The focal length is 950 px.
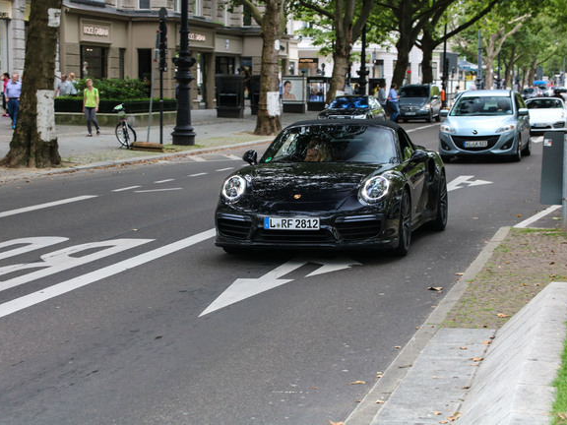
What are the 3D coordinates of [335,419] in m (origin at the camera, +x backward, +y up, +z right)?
(-4.94, -1.08, 0.27)

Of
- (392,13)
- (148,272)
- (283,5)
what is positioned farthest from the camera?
(392,13)

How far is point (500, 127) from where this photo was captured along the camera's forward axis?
22.3 m

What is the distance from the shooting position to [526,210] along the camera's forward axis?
13837 mm

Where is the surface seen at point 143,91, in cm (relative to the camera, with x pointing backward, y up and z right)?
(-3659, 470, -542)

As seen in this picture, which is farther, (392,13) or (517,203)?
(392,13)

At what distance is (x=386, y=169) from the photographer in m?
9.76

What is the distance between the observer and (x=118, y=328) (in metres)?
6.87

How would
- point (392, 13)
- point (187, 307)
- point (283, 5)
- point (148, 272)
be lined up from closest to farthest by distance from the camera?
point (187, 307) < point (148, 272) < point (283, 5) < point (392, 13)

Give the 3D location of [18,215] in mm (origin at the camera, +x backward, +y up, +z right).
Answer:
(-13101, -48, -3670)

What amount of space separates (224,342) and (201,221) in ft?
19.8

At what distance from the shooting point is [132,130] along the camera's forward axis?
83.6ft

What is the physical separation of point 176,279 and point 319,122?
3.09 meters

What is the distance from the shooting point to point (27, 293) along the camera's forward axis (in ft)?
26.2

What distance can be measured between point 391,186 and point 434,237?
2.05 metres

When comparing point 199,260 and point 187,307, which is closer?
point 187,307

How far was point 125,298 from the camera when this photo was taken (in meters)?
7.85

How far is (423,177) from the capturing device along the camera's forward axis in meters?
10.9

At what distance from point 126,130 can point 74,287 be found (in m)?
17.3

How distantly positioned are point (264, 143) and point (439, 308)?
76.6 ft

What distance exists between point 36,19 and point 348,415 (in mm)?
16121

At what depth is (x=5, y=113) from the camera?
37.5 m

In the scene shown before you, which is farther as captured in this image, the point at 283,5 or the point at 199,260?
the point at 283,5
